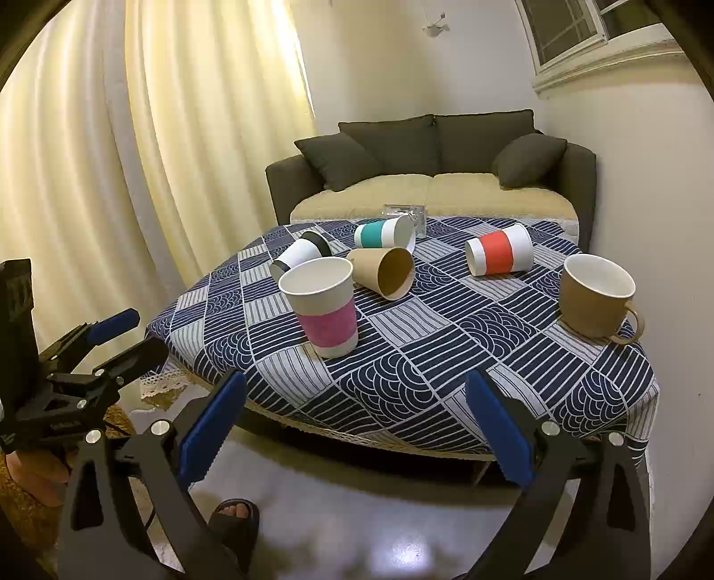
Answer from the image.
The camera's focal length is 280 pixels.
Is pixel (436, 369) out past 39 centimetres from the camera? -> No
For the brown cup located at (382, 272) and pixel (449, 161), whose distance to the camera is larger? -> Pixel (449, 161)
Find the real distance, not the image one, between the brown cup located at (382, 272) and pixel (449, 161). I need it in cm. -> About 117.6 centimetres
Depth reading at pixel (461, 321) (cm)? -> About 29.7 centimetres
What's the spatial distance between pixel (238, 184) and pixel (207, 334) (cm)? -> About 102.8 centimetres
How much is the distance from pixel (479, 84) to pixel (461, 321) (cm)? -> About 150.7 centimetres
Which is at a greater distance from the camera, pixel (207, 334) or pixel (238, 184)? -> Pixel (238, 184)
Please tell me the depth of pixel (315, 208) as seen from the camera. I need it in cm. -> About 106.1 centimetres
